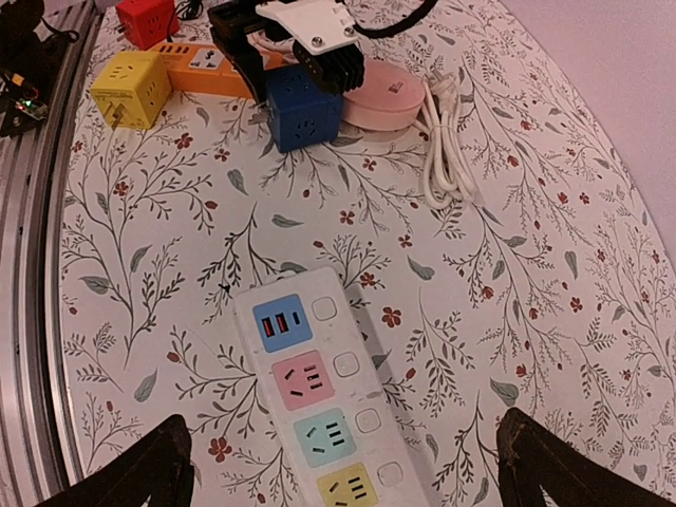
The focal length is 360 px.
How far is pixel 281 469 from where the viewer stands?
0.751 ft

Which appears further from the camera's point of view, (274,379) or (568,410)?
(568,410)

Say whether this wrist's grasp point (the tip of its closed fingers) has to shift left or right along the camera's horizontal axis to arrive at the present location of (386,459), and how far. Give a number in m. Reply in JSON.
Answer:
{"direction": "right", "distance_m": 0.030}

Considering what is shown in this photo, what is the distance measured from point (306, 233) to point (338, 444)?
6.60 inches

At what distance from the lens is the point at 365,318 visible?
0.28 metres

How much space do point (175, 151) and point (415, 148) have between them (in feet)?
0.78

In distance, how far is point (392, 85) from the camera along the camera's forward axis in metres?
0.33

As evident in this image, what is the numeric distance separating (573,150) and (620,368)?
0.28 m

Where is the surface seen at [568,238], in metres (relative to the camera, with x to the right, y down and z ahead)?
(0.249, -0.015, 0.339)

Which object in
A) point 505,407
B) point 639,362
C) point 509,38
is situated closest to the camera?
point 505,407

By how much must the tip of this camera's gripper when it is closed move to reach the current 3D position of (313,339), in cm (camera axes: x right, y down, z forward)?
(-1.9, 0.7, 14.6)

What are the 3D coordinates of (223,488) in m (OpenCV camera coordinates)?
(-0.086, 0.174, 0.217)

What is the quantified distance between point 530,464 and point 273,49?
429mm

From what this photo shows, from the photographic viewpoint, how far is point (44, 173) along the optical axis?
0.956 ft

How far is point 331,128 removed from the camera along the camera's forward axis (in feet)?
1.06

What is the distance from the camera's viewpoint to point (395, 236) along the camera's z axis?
1.020ft

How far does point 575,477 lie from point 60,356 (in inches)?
13.33

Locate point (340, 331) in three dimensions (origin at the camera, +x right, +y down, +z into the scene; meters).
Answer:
(0.001, 0.055, 0.244)

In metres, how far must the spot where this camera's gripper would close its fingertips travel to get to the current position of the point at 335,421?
0.14

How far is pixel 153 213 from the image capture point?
290 millimetres

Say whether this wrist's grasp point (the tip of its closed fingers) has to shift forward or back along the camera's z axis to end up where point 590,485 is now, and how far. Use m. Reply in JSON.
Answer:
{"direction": "back", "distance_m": 0.044}

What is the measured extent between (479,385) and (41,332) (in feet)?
1.26

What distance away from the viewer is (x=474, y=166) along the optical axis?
0.35 meters

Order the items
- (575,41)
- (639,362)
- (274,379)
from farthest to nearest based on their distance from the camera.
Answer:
(575,41), (639,362), (274,379)

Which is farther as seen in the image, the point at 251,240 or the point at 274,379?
the point at 251,240

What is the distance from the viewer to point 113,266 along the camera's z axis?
10.51 inches
